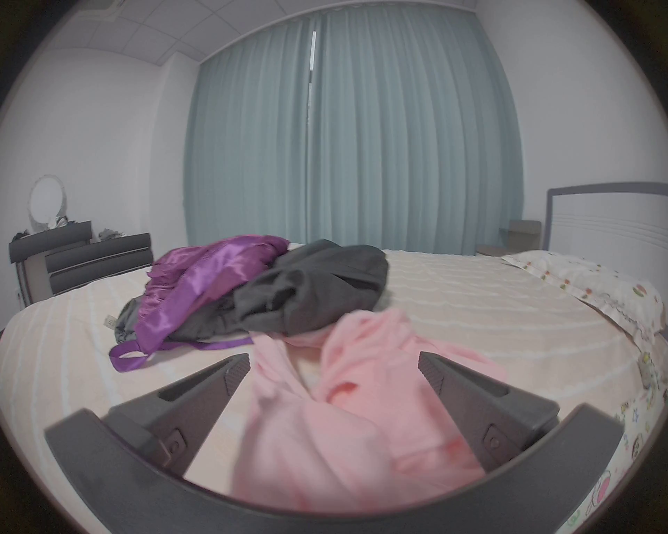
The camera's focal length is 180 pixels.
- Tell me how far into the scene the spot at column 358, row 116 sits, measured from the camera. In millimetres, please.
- 1058 mm.
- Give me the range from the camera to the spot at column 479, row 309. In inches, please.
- 11.2 in.
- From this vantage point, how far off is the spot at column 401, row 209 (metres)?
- 1.159 m.
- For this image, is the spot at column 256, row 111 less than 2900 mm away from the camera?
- Yes.
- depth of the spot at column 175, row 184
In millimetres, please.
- 1576 mm.
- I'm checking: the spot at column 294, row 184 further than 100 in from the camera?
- No.
